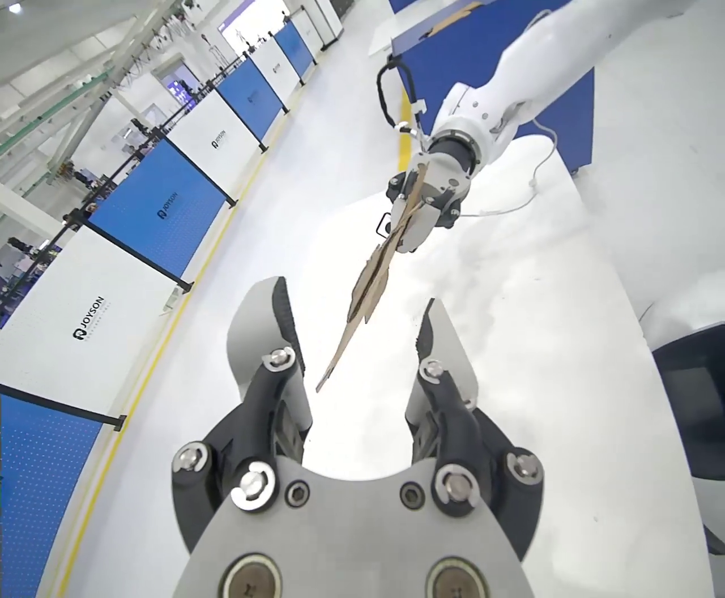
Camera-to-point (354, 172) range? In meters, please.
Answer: It's 2.40 metres away.
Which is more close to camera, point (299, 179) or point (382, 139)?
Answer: Point (382, 139) is the nearer one.
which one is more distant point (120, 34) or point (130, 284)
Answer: Farther: point (120, 34)
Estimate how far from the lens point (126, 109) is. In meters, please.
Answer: 4.58 metres or so.
